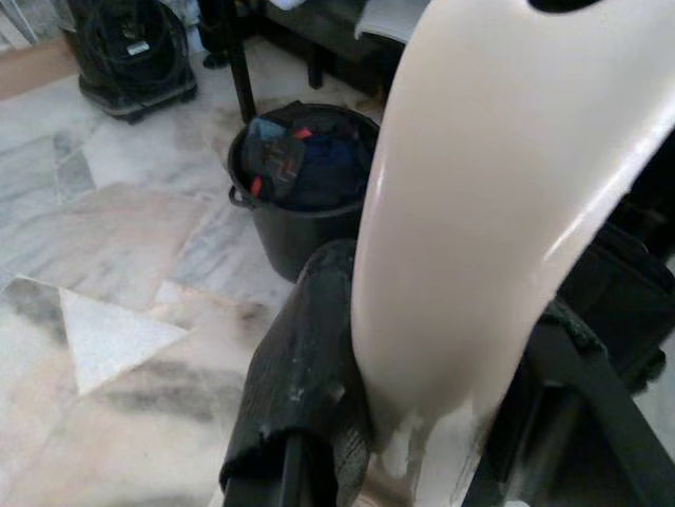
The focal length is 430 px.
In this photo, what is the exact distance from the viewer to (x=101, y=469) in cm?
71.7

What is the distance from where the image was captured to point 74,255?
953mm

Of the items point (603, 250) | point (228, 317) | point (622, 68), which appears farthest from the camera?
point (228, 317)

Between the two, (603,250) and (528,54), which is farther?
(603,250)

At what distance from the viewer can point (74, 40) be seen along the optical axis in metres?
1.06

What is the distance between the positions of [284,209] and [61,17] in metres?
0.87

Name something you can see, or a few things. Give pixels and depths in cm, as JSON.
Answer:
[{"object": "wide cream dustpan handle", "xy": [480, 190], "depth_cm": 7.2}]

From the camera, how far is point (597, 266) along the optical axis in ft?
2.16

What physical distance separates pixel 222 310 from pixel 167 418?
0.22 metres

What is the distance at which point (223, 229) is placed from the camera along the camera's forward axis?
992mm

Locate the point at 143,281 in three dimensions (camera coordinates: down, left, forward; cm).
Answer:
(7.2, 41.9, 91.6)

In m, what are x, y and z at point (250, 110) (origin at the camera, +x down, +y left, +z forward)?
(-0.371, 0.239, 1.154)

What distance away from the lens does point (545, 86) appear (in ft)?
0.21

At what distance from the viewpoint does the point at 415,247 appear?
0.08m

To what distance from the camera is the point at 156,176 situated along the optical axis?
1089mm

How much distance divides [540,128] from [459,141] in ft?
0.04

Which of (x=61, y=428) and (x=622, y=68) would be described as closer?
(x=622, y=68)

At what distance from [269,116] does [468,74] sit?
750mm
